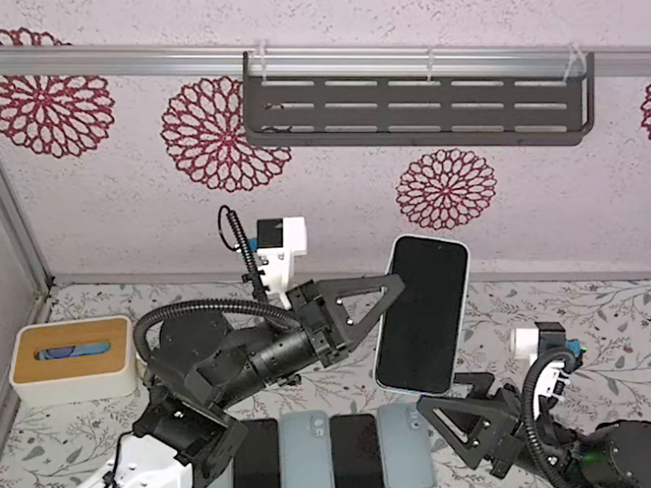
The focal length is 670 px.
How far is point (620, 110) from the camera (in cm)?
102.7
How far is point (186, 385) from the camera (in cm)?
53.0
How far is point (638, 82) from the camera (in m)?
0.994
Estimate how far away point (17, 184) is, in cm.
110.8
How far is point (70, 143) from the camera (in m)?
1.056
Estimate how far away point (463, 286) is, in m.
0.628
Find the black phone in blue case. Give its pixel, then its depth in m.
(358, 470), 0.979 m
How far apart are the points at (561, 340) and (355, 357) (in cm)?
53.3
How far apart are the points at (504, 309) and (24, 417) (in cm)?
82.0
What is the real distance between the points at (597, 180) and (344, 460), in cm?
63.5
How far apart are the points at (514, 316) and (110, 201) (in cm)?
72.5
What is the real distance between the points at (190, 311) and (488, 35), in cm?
65.0
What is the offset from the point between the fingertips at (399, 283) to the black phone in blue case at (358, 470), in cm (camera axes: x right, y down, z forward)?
-2.4, 24.2, 34.7
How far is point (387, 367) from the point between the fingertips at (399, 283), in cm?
8.0
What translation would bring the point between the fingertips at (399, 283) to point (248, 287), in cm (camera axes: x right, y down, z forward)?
-14.2, 0.4, 0.1
